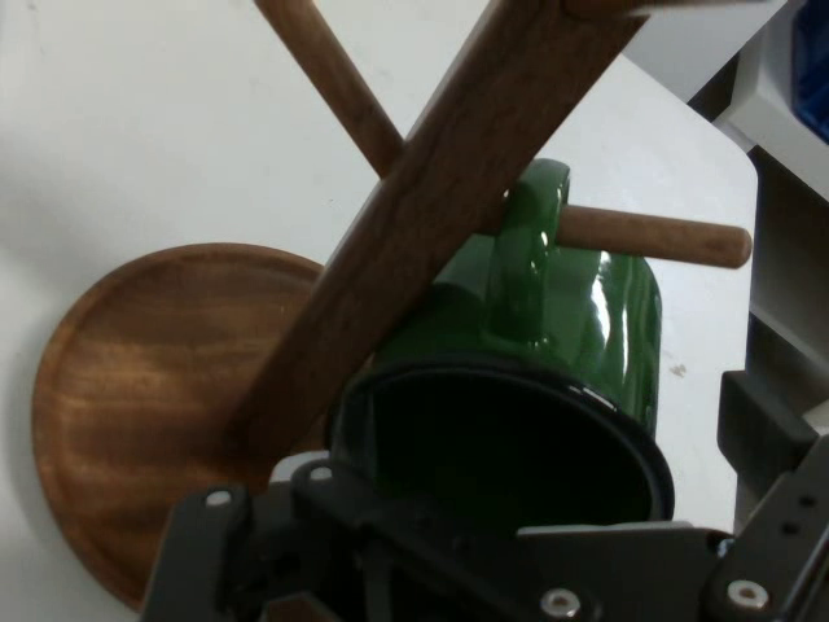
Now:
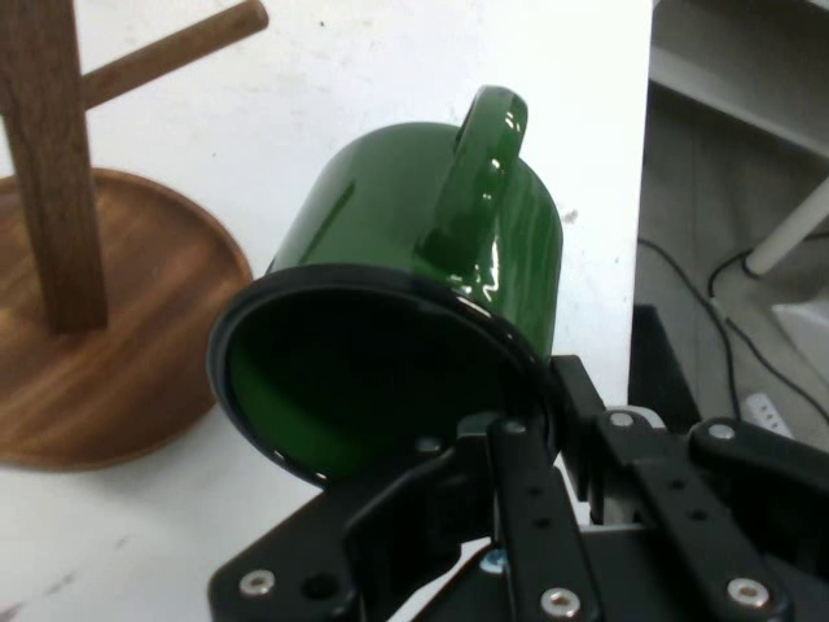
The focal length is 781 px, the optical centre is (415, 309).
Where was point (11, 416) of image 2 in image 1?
[50, 445]
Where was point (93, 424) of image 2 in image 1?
[148, 480]
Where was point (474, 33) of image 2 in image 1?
[596, 157]
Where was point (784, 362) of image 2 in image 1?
hidden
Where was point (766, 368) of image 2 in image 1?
hidden
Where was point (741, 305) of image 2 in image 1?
hidden
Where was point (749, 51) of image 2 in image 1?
[771, 257]
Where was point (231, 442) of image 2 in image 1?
hidden
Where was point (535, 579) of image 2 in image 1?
on the gripper
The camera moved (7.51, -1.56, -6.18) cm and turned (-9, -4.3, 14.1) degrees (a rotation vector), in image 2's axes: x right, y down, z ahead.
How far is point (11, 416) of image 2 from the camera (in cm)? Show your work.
Same point in image 1: (50, 445)
Lens distortion: small
Without the rotation = (50, 445) rotated by (9, 4.3, -14.1) degrees = (153, 393)
Disparity in x = 153 - 11 = 142 px
Pixels from centre = 153 - 415 = -262 px
Depth = (focal length · move right - pixels from centre · move ahead) / disparity = (781 · 7.51 - (-262) · (-6.18)) / 142 = (5865.31 - 1619.16) / 142 = 4246.15 / 142 = 29.9 cm
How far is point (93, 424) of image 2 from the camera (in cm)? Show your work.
Same point in image 1: (148, 480)
Lens distortion: small
Without the rotation = (148, 480) rotated by (9, 4.3, -14.1) degrees = (250, 403)
Disparity in x = 250 - 93 = 157 px
Pixels from centre = 250 - 415 = -165 px
Depth = (focal length · move right - pixels from centre · move ahead) / disparity = (781 · 7.51 - (-165) · (-6.18)) / 157 = (5865.31 - 1019.7) / 157 = 4845.61 / 157 = 30.9 cm
